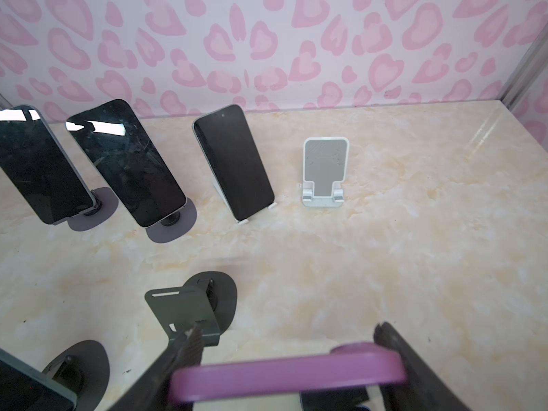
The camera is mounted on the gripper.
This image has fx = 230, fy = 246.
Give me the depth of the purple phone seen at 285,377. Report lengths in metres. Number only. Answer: 0.06
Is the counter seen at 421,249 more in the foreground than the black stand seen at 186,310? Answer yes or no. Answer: No.
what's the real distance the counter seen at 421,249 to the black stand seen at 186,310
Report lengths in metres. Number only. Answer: 0.32
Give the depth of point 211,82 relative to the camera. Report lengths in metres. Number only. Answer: 0.53
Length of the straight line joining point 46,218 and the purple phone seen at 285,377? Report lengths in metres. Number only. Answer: 0.45
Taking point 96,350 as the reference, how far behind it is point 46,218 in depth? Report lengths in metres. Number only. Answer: 0.06
